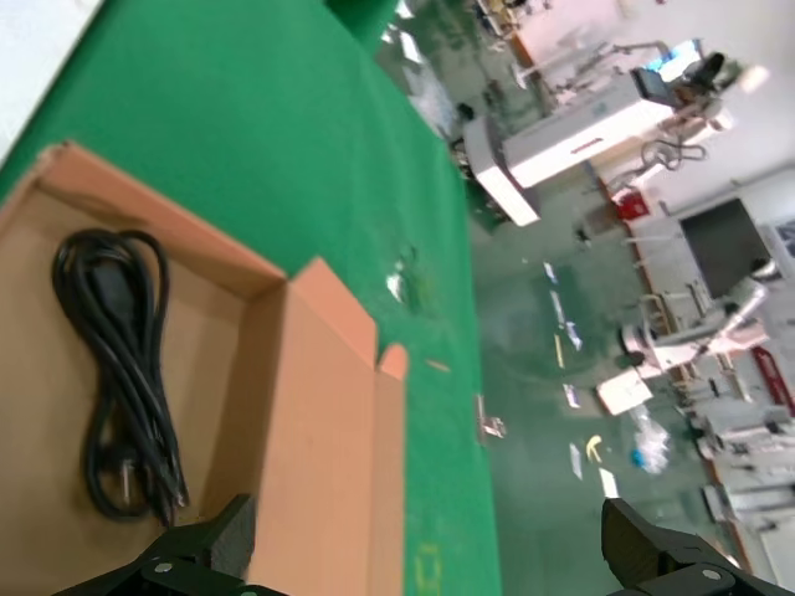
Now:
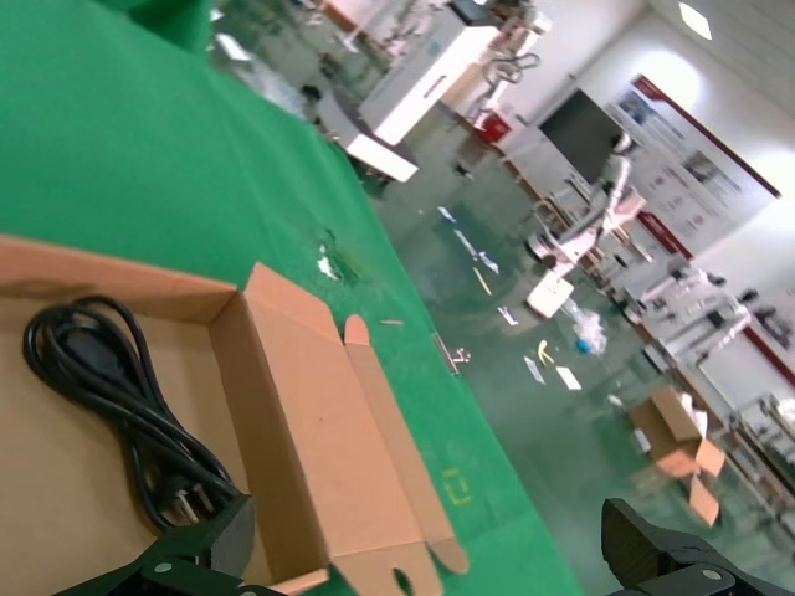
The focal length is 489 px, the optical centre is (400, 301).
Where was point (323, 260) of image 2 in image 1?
[394, 277]
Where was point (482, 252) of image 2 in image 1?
[570, 323]
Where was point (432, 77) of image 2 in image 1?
[588, 136]
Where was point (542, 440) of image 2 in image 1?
[555, 535]
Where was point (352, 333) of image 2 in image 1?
[388, 361]
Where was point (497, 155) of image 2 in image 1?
[625, 234]
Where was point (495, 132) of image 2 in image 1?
[631, 210]
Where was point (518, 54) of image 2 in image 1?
[686, 142]
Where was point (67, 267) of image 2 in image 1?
[127, 197]
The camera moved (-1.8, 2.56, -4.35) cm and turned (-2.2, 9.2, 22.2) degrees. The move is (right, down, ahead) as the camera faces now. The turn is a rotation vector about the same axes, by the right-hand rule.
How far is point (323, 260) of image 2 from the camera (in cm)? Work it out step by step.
Same point in image 1: (394, 277)
Lens distortion: small
Without the rotation = (394, 277) rotated by (2.2, -9.2, -22.2) degrees = (304, 277)
Shift in x = 304 - 323 = -19 px
Pixels from centre = 304 - 400 = -96 px
Depth = (focal length * move right - pixels from centre * move ahead) / shift = (489 * (-1.8) - (-96) * (-4.35)) / (-19) = (-880.2 - 417.6) / (-19) = -1297.8 / (-19) = 68.3 cm
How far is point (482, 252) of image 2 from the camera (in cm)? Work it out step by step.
Same point in image 1: (570, 323)
Lens distortion: small
Without the rotation = (570, 323) rotated by (2.2, -9.2, -22.2) degrees = (480, 256)
Shift in y = 256 - 252 = 4 px, too small to triangulate
Depth ≈ 426.9 cm
